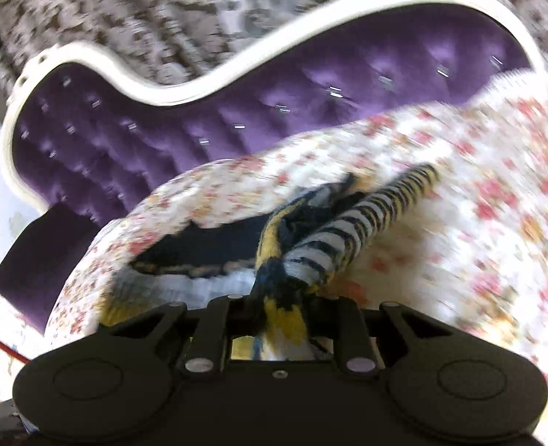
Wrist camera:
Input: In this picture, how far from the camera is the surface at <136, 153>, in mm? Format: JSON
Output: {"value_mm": 558}
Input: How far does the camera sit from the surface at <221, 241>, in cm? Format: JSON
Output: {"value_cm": 29.4}
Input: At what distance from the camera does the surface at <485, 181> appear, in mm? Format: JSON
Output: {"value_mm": 201}
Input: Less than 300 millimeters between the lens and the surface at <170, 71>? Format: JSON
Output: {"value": false}
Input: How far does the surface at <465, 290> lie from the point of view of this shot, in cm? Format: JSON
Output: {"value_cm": 15.3}
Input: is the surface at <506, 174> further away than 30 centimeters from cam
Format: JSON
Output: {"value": false}
